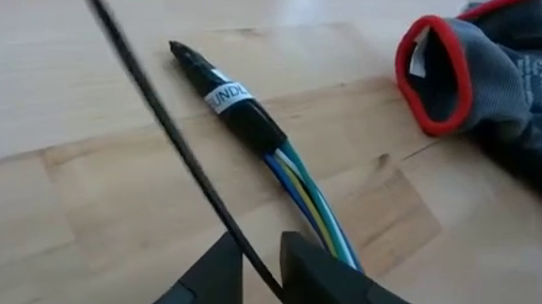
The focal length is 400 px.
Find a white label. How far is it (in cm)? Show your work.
Location: (229, 94)
Edge pixels: (210, 104), (244, 87)
Span in the image = √((244 - 210)² + (104 - 87)²) = 38 px
Actual span ≈ 1.7 cm
Distance = focal length × actual span / span in the image = 400 × 1.7 / 38 = 17.9 cm
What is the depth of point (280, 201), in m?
0.168
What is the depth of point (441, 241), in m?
0.198
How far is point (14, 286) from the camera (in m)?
0.112
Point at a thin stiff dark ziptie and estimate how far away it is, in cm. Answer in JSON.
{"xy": [95, 1], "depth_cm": 18.3}
